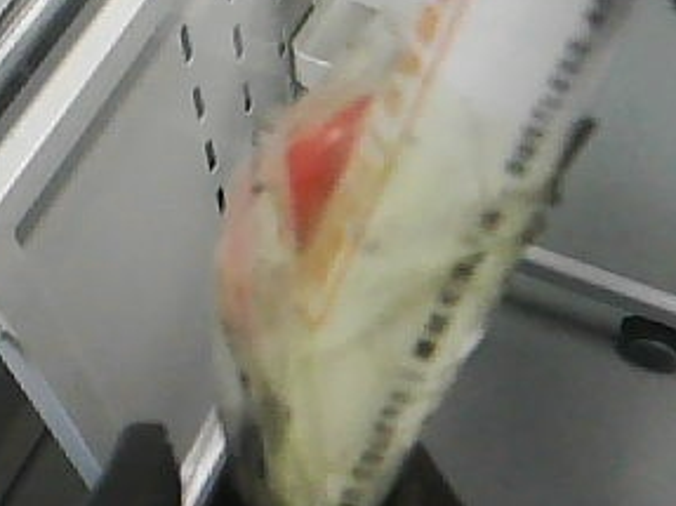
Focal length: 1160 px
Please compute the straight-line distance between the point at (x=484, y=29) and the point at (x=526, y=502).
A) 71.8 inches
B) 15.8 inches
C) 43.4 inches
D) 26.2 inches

C

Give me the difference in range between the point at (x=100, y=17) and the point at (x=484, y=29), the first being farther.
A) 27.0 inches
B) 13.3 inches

B

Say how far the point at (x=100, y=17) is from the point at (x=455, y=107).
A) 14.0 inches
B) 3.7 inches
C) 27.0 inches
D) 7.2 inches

A

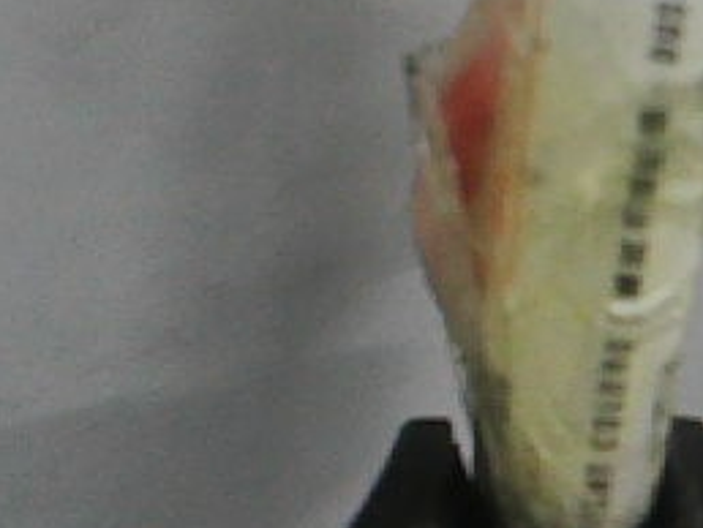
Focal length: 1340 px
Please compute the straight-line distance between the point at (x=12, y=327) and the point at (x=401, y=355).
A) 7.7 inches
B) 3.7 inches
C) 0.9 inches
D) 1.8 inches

D

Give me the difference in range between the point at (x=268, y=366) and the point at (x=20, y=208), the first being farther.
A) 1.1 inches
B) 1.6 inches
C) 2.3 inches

A

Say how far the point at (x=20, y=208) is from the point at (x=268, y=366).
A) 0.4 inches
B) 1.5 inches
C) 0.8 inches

B

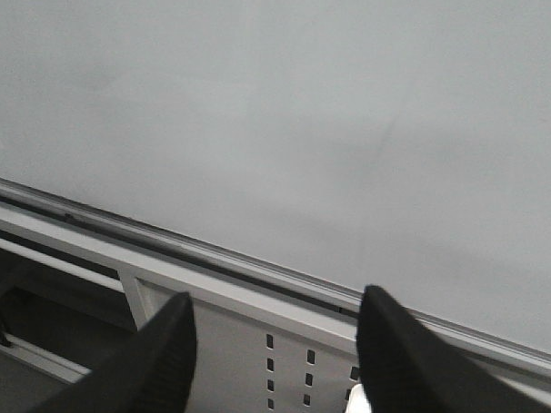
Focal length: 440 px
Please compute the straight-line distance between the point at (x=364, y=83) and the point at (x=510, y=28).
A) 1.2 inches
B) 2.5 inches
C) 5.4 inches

B

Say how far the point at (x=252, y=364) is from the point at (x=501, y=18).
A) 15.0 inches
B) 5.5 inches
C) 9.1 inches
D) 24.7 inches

A

